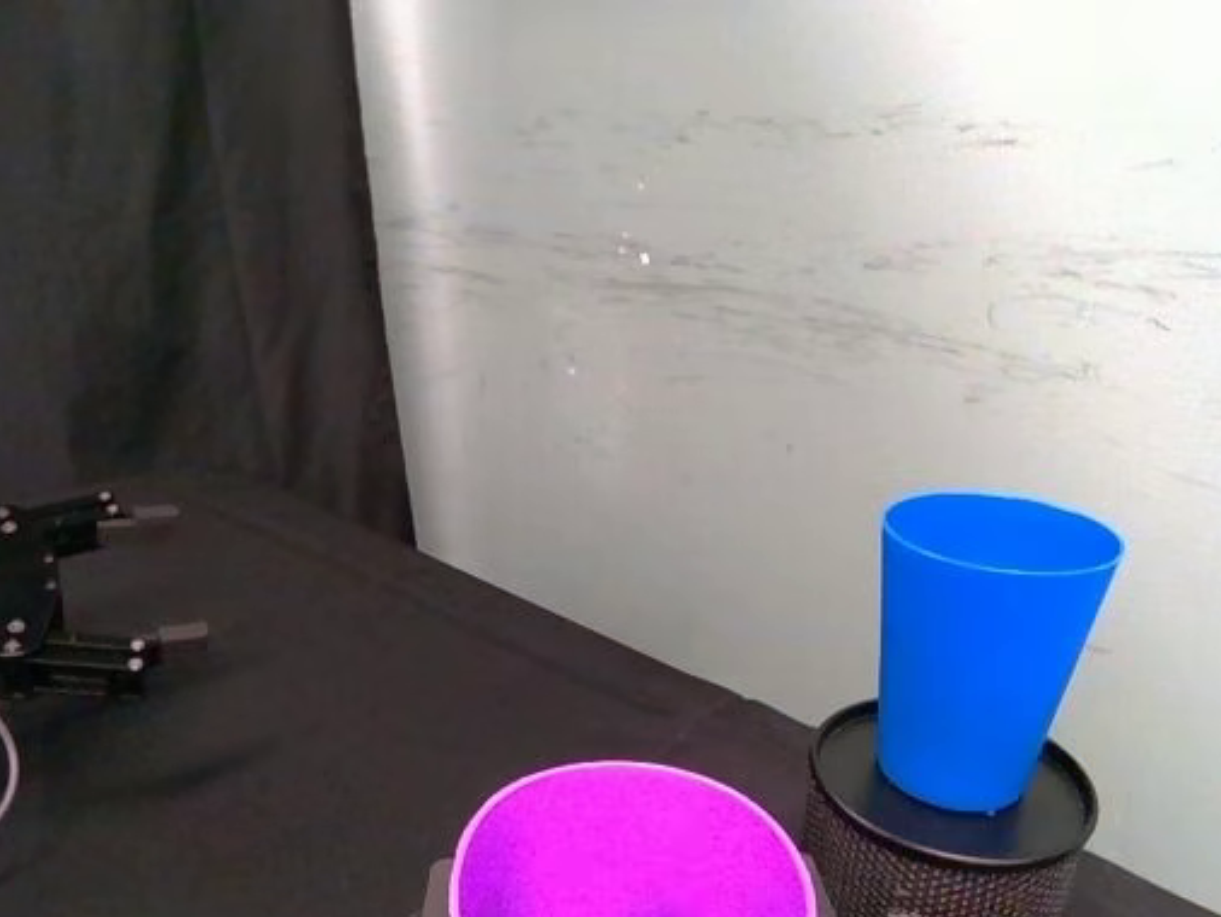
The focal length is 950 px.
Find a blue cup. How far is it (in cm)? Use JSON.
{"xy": [997, 580], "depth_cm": 24.0}
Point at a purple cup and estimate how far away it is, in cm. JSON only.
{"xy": [633, 906], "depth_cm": 16.6}
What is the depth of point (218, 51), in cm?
81.4
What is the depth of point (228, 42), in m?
0.816
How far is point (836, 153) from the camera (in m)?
0.673
